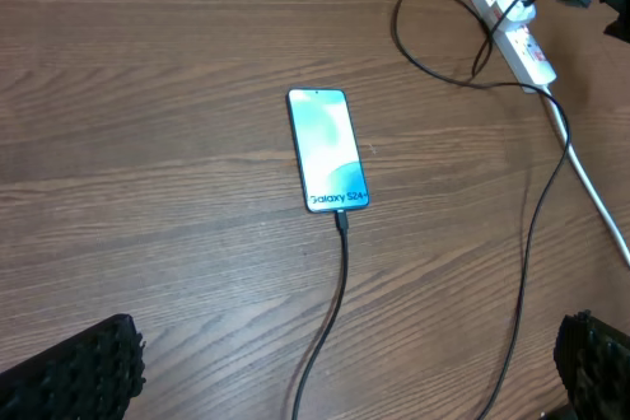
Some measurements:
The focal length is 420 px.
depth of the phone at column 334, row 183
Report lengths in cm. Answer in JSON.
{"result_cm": 47.6}

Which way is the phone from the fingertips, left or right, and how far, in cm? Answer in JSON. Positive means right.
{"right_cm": -0.9}

